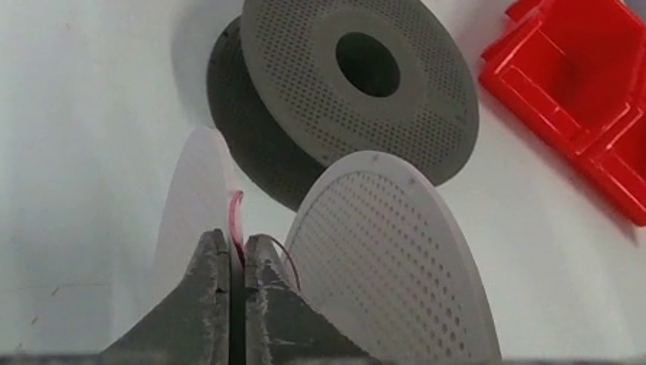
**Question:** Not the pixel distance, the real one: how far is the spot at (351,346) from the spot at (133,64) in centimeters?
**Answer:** 38.3

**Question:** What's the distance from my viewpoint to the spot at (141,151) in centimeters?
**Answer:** 40.1

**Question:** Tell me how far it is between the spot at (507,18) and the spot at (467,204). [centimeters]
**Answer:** 26.4

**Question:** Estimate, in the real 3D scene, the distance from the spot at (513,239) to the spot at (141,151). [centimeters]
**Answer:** 32.6

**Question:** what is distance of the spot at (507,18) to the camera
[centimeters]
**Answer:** 69.9

